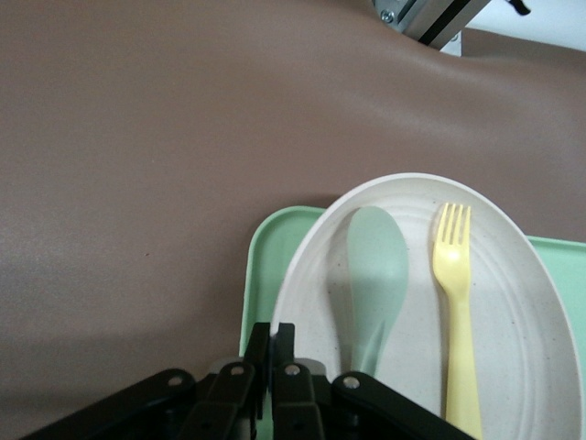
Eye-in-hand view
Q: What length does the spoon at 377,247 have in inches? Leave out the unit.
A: 2.8
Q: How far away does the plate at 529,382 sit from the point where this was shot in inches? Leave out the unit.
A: 7.4
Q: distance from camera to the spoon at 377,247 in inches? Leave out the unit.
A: 7.0
